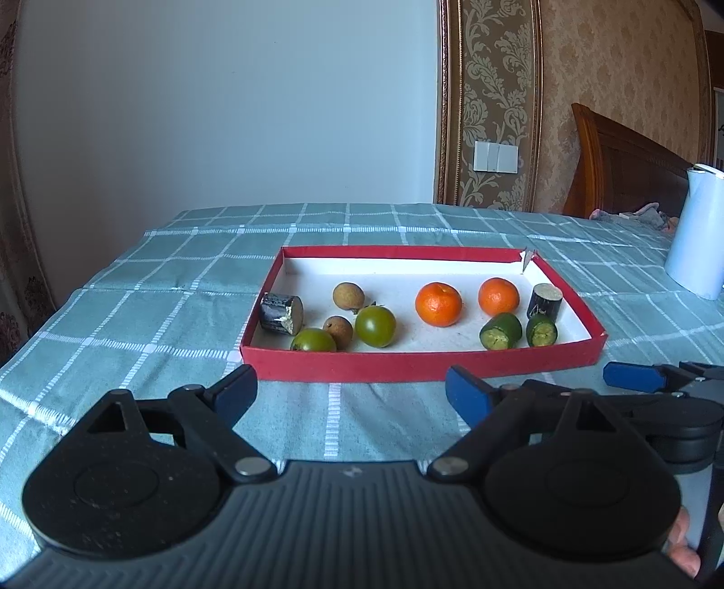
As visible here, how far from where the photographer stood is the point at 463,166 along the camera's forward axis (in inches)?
35.03

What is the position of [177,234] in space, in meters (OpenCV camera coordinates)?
(-0.317, -0.094, 0.552)

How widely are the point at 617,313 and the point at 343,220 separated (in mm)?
468

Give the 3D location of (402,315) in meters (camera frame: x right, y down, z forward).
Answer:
(0.049, 0.028, 0.328)

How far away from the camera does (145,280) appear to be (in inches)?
15.48

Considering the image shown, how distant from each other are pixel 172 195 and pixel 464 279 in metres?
0.78

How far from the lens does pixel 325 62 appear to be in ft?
2.43

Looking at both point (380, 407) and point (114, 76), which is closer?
point (380, 407)

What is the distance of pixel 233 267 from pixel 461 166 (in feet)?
2.39

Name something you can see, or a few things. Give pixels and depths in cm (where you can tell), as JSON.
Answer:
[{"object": "wooden headboard", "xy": [629, 167], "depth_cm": 102.5}, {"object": "white jug", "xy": [697, 231]}, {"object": "red tray", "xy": [420, 362], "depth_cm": 24.2}]

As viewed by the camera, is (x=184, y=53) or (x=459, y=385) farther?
(x=184, y=53)

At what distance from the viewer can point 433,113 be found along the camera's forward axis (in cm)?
81.7

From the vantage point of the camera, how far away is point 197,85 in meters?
0.69

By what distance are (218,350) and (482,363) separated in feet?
0.73

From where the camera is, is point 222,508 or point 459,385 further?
point 459,385

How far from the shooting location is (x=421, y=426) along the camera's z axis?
0.697ft

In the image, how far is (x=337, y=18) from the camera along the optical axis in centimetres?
68.4

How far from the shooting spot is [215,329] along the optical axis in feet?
1.01
